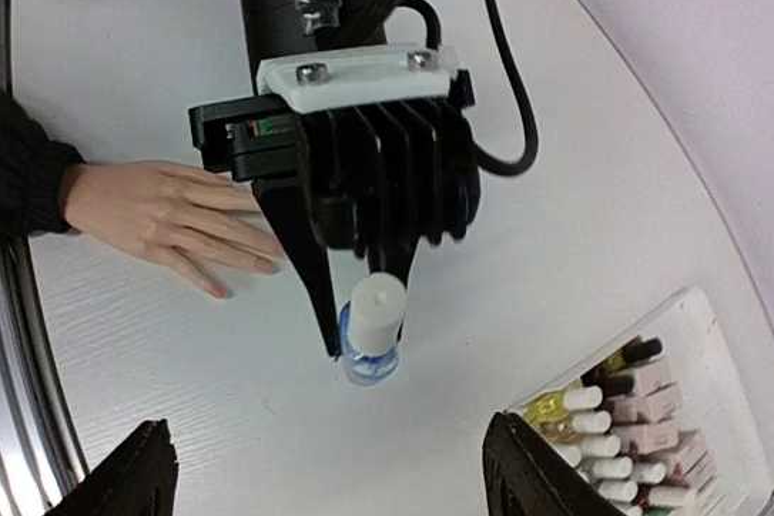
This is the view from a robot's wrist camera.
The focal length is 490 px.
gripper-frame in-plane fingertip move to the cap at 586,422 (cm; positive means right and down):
(19.1, 19.4)
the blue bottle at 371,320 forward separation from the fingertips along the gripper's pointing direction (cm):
5.4
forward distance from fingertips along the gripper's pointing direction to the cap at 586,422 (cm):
13.5
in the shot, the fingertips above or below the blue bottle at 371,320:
below
